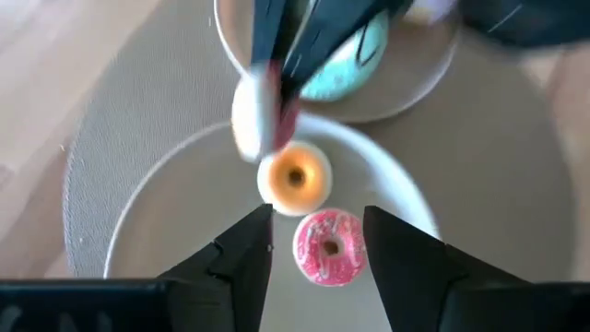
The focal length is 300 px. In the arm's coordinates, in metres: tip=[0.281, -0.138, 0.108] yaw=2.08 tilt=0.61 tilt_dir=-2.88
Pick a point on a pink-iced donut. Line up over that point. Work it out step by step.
Pink-iced donut: at (328, 241)
Going straight down, the gripper lands at: (287, 231)
Offset right in the image ~ 0.024 m
Offset up in the image ~ -0.008 m
Image right, in the arm's axes = (cos(yaw), sin(yaw)) = (cos(2.08), sin(2.08)) = (-0.487, 0.873)
Image up, in the arm's axes = (-sin(yaw), cos(yaw)) = (-0.873, -0.487)
Move = offset right * image right + offset up * image up = 0.024 * (-0.487, 0.873) + (-0.008) * (-0.873, -0.487) = (-0.005, 0.025) m
Goal = tip + move = (0.281, -0.138) + (-0.005, 0.025) = (0.276, -0.113) m
Length of the move = sqrt((-0.005)**2 + 0.025**2) = 0.025 m
Lined up before the move (within 0.02 m)? 0.025 >= 0.02, so no
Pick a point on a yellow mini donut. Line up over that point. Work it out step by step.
Yellow mini donut: at (296, 170)
Going straight down, the gripper lands at: (287, 231)
Offset right in the image ~ 0.004 m
Offset up in the image ~ 0.039 m
Image right, in the arm's axes = (cos(yaw), sin(yaw)) = (cos(2.08), sin(2.08)) = (-0.487, 0.873)
Image up, in the arm's axes = (-sin(yaw), cos(yaw)) = (-0.873, -0.487)
Move = offset right * image right + offset up * image up = 0.004 * (-0.487, 0.873) + 0.039 * (-0.873, -0.487) = (-0.036, -0.016) m
Goal = tip + move = (0.281, -0.138) + (-0.036, -0.016) = (0.245, -0.154) m
Length of the move = sqrt((-0.036)**2 + (-0.016)**2) = 0.039 m
Lined up before the move (within 0.02 m)? 0.039 >= 0.02, so no
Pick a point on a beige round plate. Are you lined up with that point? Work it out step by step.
Beige round plate: at (412, 68)
Going straight down, the gripper lands at: (287, 231)
Offset right in the image ~ 0.102 m
Offset up in the image ~ 0.129 m
Image right, in the arm's axes = (cos(yaw), sin(yaw)) = (cos(2.08), sin(2.08)) = (-0.487, 0.873)
Image up, in the arm's axes = (-sin(yaw), cos(yaw)) = (-0.873, -0.487)
Move = offset right * image right + offset up * image up = 0.102 * (-0.487, 0.873) + 0.129 * (-0.873, -0.487) = (-0.162, 0.026) m
Goal = tip + move = (0.281, -0.138) + (-0.162, 0.026) = (0.119, -0.112) m
Length of the move = sqrt((-0.162)**2 + 0.026**2) = 0.164 m
Lined up (within 0.02 m)? 0.164 >= 0.02, so no
